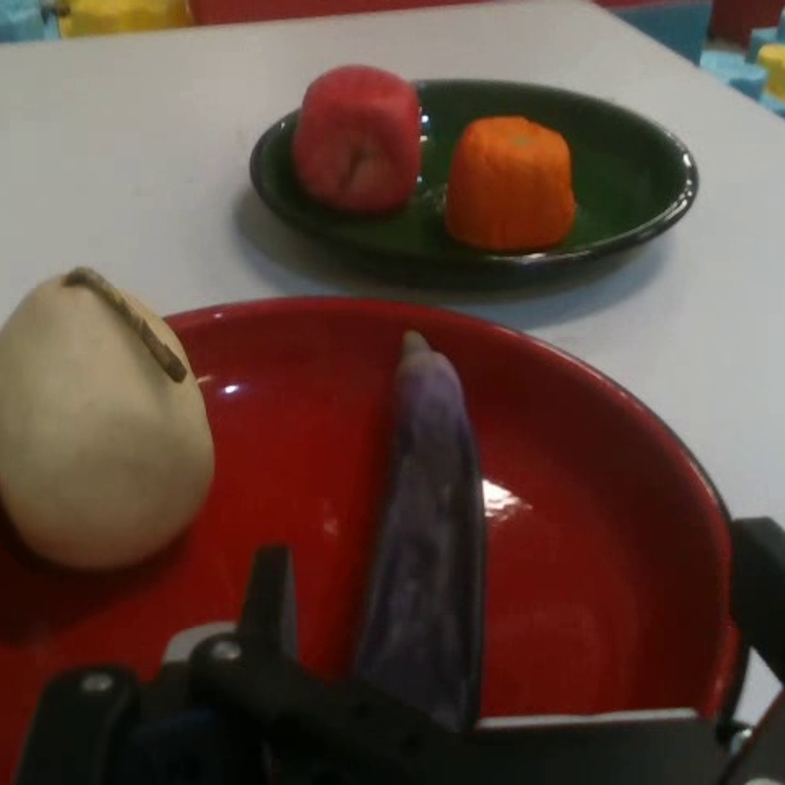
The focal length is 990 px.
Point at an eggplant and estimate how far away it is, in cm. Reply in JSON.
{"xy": [419, 646], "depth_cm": 24.2}
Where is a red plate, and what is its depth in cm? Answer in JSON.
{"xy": [609, 617], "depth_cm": 29.6}
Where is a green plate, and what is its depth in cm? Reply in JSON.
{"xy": [635, 170], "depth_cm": 51.4}
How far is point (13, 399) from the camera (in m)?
0.276
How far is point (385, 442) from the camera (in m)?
0.360
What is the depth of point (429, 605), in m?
0.253
